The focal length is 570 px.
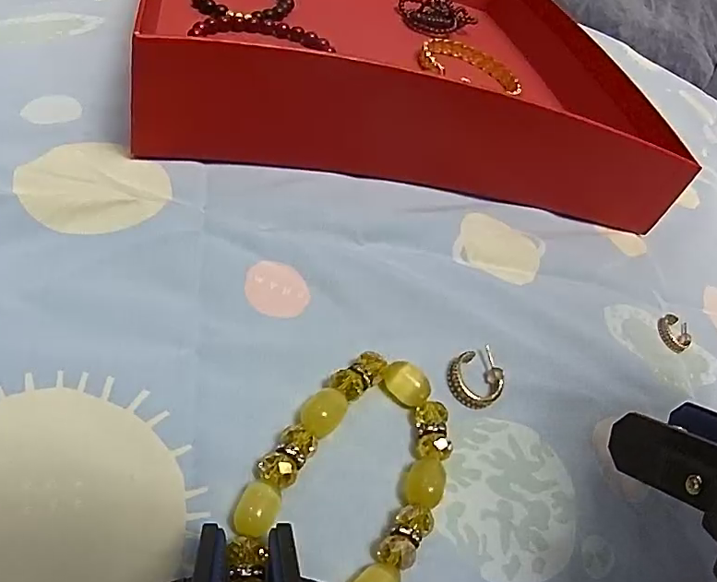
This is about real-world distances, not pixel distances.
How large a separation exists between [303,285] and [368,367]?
32 mm

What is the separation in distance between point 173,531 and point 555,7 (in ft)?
1.194

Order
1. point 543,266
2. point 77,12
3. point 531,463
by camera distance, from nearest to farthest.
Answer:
point 531,463 < point 543,266 < point 77,12

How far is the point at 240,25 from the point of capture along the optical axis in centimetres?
25.8

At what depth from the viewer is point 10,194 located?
0.156 m

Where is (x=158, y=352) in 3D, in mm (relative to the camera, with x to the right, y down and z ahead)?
(-51, 15, 139)

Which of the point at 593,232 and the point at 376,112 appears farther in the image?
the point at 593,232

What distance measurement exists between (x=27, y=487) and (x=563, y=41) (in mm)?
361

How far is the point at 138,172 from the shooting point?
178 millimetres

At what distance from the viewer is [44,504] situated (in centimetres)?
10.6

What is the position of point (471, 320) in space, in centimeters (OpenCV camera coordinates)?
(3.7, 0.9, 18.3)

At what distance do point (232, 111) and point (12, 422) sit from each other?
0.382 feet

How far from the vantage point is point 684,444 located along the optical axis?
0.452 ft

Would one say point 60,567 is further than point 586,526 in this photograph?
No

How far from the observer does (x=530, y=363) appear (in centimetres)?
18.1

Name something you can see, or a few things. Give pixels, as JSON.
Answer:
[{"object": "yellow bracelet", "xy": [342, 495]}]

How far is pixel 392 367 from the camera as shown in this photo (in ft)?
0.520

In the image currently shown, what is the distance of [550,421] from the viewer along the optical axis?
0.556ft
